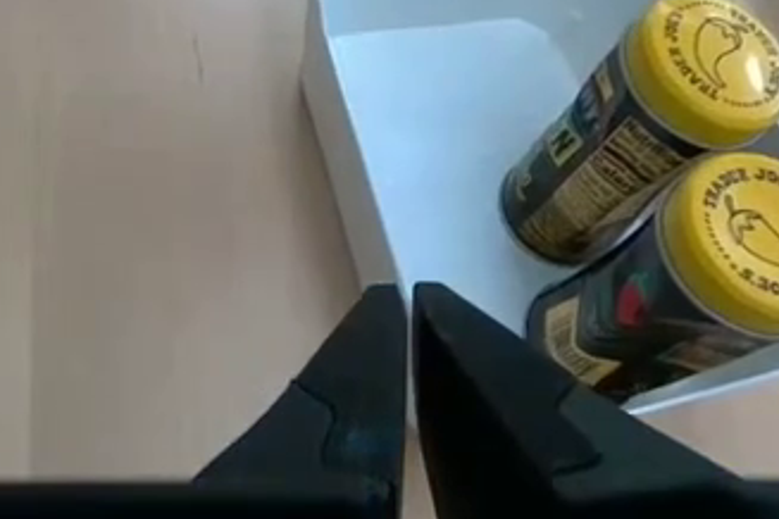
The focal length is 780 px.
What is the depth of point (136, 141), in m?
0.30
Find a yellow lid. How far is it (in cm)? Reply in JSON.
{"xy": [761, 246], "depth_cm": 19.2}
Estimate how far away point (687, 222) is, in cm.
19.5
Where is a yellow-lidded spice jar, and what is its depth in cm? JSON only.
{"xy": [687, 89], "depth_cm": 21.3}
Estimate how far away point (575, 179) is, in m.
0.26
